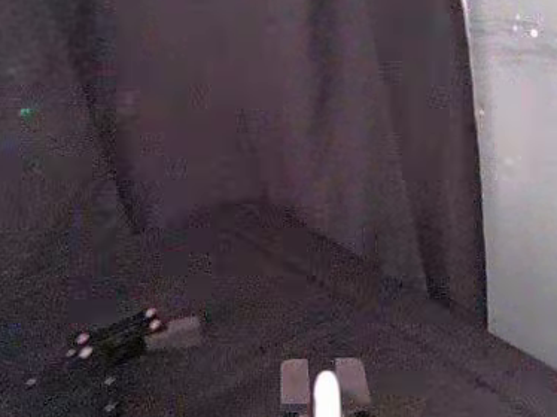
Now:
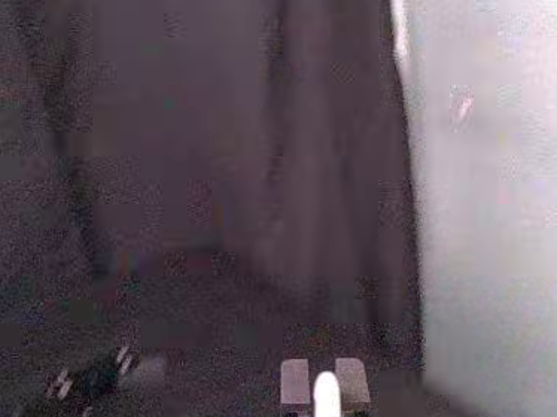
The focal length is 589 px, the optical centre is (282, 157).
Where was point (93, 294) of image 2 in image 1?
[132, 250]
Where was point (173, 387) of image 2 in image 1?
[216, 347]
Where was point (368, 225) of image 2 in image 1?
[425, 171]
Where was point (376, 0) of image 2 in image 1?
out of view
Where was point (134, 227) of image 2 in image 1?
[173, 179]
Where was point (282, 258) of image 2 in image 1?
[331, 209]
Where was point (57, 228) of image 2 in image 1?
[91, 182]
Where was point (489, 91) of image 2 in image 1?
out of view
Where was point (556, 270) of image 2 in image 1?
out of view
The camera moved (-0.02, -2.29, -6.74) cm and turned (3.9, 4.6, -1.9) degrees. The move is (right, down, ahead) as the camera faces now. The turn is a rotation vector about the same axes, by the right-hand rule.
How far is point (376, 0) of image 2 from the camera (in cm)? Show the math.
Match in image 1: out of view, so can't triangulate
Depth by eye ≈ 81.6 cm
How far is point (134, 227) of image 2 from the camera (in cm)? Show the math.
Match in image 1: (173, 179)
Lens distortion: small
Corrected for the turn = (173, 179) rotated by (-3.9, -4.6, 1.9) degrees = (121, 216)
Shift in x = 121 - 134 = -13 px
Pixels from centre = 121 - 282 = -161 px
Depth = (focal length × move right - pixels from centre × move ahead) / shift = (589 × (-0.02) - (-161) × (-6.74)) / (-13) = (-11.78 - 1085.14) / (-13) = -1096.92 / (-13) = 84.4 cm
